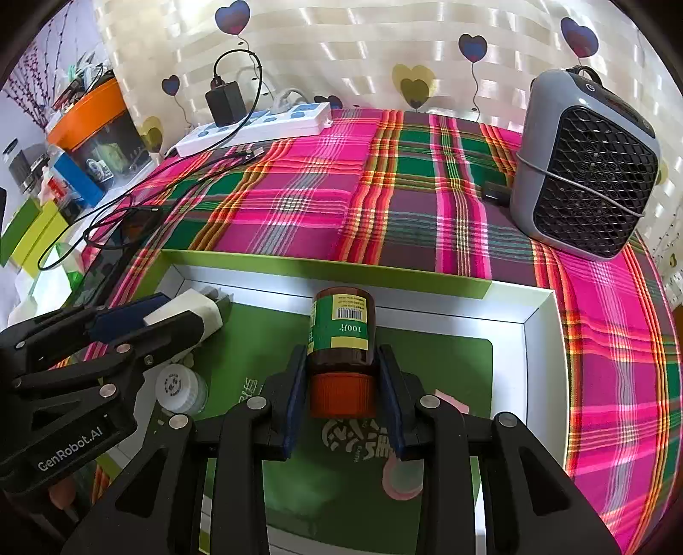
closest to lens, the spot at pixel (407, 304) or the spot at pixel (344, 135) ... the spot at pixel (407, 304)
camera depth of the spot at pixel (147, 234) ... 22.1 centimetres
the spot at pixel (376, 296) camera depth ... 13.4 centimetres
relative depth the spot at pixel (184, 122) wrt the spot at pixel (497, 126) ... 9.1 centimetres
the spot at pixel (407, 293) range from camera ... 12.7 centimetres
